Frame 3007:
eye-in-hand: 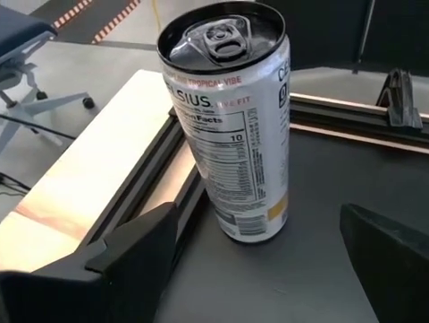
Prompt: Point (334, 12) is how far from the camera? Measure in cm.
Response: 133.9

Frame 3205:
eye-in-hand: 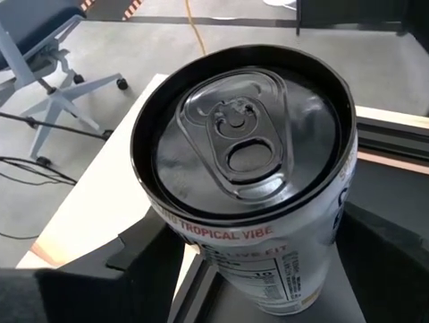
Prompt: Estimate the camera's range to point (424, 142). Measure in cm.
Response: 19.6

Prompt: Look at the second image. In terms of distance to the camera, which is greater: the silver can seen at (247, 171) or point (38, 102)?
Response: point (38, 102)

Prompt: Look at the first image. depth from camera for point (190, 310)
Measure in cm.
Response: 20.2

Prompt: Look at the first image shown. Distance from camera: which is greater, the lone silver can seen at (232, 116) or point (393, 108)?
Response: point (393, 108)

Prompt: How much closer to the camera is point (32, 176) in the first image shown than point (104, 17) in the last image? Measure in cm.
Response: 89.2

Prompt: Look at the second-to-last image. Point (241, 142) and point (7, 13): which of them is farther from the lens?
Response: point (7, 13)

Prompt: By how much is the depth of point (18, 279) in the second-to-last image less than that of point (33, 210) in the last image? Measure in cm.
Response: 142.4

